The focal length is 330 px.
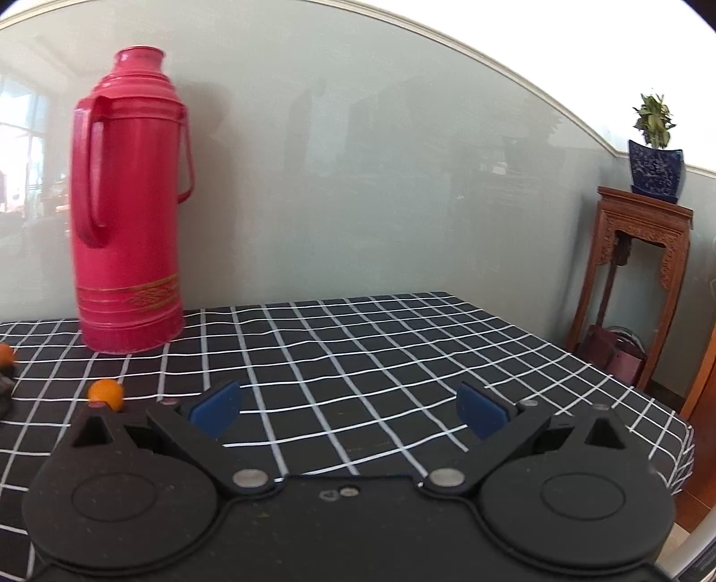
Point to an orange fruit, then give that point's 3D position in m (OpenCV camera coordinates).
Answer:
[106,393], at (-0.197, 0.074, 0.210)

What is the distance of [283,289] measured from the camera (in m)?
0.541

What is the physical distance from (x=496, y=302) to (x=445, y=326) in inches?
14.79

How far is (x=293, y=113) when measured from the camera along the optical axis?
0.457 metres

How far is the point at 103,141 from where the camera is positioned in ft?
0.766

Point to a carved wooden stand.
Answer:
(646, 208)

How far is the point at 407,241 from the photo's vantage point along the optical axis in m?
0.617

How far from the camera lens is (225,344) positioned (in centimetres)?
37.5

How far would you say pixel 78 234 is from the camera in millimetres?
246

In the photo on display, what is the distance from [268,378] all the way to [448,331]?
27.7 cm

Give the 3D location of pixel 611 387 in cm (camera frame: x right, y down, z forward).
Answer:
(33.9, 10.8, 32.0)

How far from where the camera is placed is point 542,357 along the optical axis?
1.324 feet

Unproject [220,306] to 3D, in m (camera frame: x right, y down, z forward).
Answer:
(-0.204, 0.006, 0.501)

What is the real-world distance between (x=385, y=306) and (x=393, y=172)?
241mm

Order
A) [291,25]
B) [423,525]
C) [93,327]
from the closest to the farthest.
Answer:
[423,525] < [93,327] < [291,25]

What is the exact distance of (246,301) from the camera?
519 mm

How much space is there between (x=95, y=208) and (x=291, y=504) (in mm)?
344

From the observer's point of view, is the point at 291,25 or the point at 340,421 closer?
the point at 340,421

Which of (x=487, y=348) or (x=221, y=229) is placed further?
(x=221, y=229)

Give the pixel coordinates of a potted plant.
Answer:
(655, 152)
